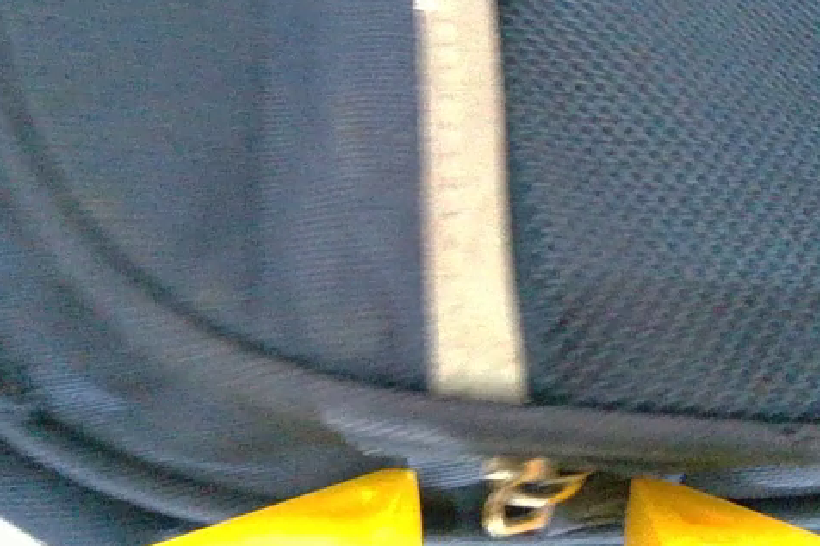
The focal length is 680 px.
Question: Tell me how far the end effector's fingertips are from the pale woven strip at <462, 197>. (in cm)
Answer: 4.0 centimeters.

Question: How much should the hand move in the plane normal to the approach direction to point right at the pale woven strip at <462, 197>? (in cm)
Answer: Left by 0.4 centimeters, up by 4.0 centimeters.

